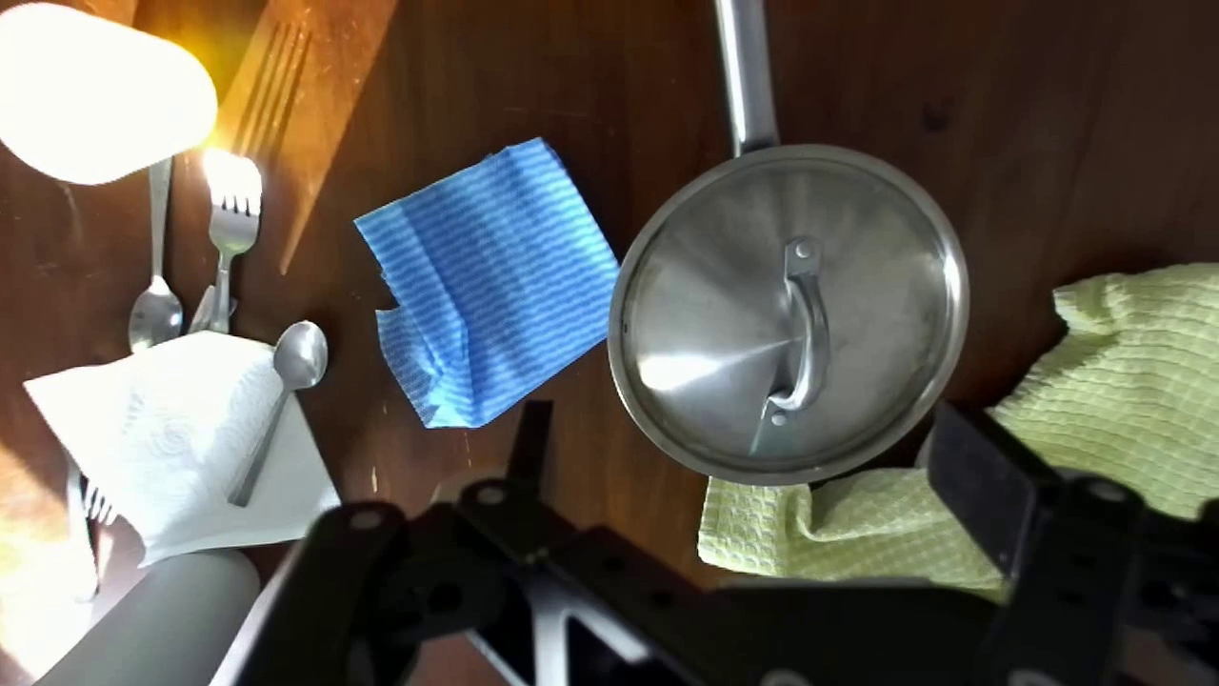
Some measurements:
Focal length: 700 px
breadth of the blue cloth at [500, 287] (metres) = 0.160
width of the silver lid at [704, 315] in scene (metres) = 0.189
estimated depth of the silver lid at [704, 315] (metres) = 0.374
the blue cloth at [500, 287] camera range (metres) = 0.436
